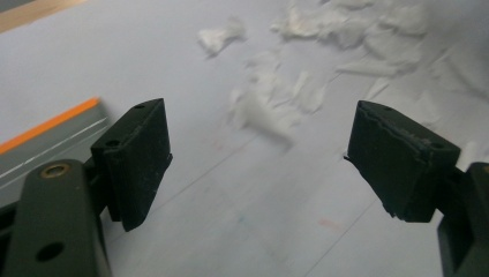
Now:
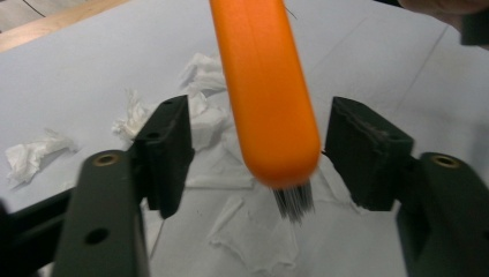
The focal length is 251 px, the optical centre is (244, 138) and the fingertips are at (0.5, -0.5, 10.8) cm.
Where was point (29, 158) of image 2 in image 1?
[213, 40]
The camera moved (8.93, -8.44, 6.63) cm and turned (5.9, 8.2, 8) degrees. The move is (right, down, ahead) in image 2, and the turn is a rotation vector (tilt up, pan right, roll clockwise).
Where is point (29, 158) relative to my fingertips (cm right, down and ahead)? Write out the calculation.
Match in image 1: (213, 40)
Lens distortion: small
Corrected for the turn = (213, 40) rotated by (-5.9, -8.2, -8) degrees = (166, 74)
Parallax in x = 166 − 29 = 137 px
Pixels from centre = 166 − 244 = -78 px
Depth = (focal length × move right − pixels from centre × move ahead) / parallax = (251 × 8.93 − (-78) × 6.63) / 137 = (2241.43 − (-517.14)) / 137 = 2758.57 / 137 = 20.1 cm
Right of the camera ≈ -17.4 cm
Down from the camera ≈ 1.6 cm
From the fingertips = (right, down, depth) − fingertips = (-17.4, 1.6, 20.1) − (0.5, -0.5, 10.8) = (-17.9, 2.1, 9.3) cm
Is that point where the fingertips would close? no
